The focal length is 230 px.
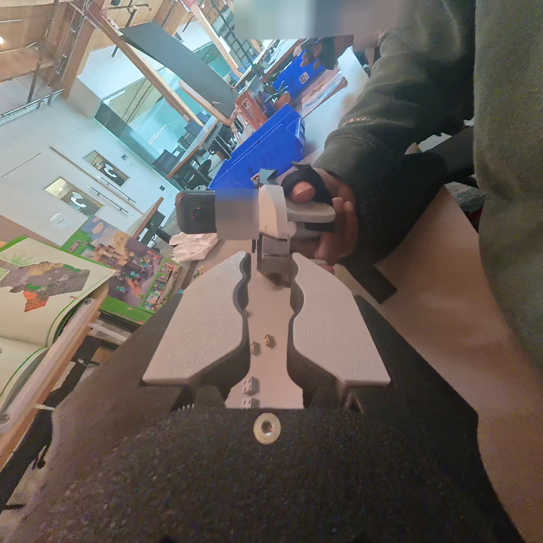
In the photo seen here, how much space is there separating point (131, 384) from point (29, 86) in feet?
22.654

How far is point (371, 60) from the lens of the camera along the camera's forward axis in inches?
24.94

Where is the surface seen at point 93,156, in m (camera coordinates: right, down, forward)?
(-3.824, -2.475, 4.893)

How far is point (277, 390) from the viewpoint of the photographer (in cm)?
26.4

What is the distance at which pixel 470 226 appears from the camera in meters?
0.226

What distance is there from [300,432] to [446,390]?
4.3 centimetres

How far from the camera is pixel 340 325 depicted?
8.0 centimetres

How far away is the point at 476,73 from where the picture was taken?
0.470 ft

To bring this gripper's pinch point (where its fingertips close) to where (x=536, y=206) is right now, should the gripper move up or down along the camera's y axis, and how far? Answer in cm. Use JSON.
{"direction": "up", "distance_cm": 3.2}

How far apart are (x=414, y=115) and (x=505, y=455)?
11.93 inches

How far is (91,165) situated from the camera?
4.809 meters

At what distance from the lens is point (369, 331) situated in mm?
78

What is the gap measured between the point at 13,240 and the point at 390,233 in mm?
670

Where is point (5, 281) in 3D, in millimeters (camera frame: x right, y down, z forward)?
(-451, 17, 386)

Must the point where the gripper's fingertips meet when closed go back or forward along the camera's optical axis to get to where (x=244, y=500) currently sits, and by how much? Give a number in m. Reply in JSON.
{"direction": "back", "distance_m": 0.104}

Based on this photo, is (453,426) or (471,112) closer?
(453,426)

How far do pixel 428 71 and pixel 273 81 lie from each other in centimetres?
102.7

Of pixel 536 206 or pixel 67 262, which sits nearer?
pixel 536 206

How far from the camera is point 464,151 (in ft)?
1.037

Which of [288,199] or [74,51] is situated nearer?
[288,199]

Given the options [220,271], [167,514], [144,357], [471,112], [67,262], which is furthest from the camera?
[67,262]

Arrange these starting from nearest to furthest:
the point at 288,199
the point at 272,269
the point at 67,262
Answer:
the point at 272,269 < the point at 288,199 < the point at 67,262

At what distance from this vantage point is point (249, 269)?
0.410 feet

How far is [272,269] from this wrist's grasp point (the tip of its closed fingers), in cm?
1.5

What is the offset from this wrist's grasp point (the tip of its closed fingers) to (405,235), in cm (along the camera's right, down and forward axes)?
(15.6, -3.3, 12.0)

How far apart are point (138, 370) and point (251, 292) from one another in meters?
0.343

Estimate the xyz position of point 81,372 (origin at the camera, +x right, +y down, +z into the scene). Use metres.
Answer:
(-1.166, 0.622, 1.397)
